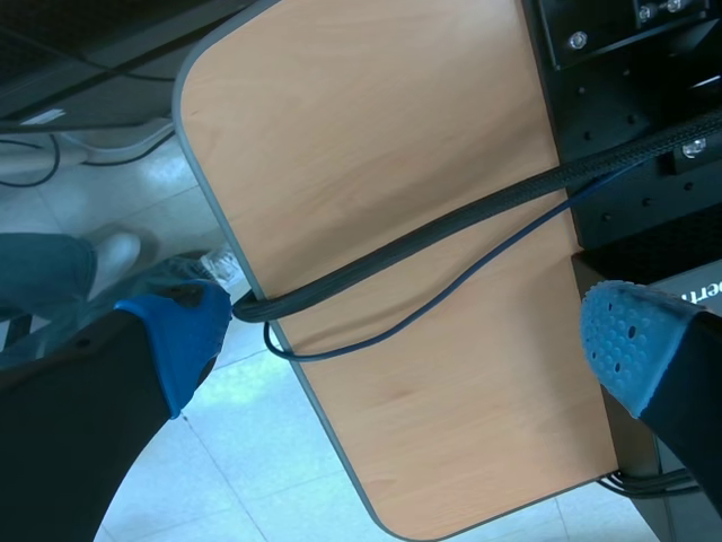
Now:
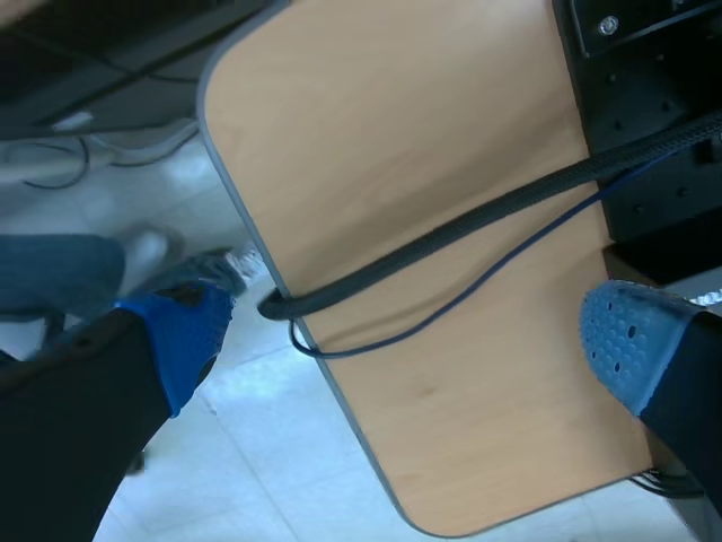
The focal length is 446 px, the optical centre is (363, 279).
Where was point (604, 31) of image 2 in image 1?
[573, 45]
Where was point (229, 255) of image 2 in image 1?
[204, 258]
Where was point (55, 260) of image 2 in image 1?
[22, 260]
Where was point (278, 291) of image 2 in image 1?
[252, 294]
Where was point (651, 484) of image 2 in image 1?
[616, 486]
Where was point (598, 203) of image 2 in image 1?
[568, 211]
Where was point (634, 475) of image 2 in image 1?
[601, 477]
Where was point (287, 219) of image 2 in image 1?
[263, 221]
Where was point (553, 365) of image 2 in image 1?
[524, 368]
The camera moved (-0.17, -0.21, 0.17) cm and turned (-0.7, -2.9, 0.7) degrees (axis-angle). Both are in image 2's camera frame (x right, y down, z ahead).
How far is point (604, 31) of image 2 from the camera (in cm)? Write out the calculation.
In image 1: (573, 45)
Lens distortion: small
With the camera's turn undone = (573, 45) rotated by (0.7, 2.9, -0.7) degrees = (600, 29)
Parallax in x = 600 - 604 = -4 px, too small to triangulate
Estimated depth ~ 25.6 cm
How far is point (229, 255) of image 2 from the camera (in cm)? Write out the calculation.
In image 1: (204, 258)
Lens distortion: small
With the camera's turn undone = (204, 258) rotated by (0.7, 2.9, -0.7) degrees = (229, 255)
Parallax in x = 229 - 229 = 0 px, too small to triangulate
Estimated depth ~ 102.2 cm
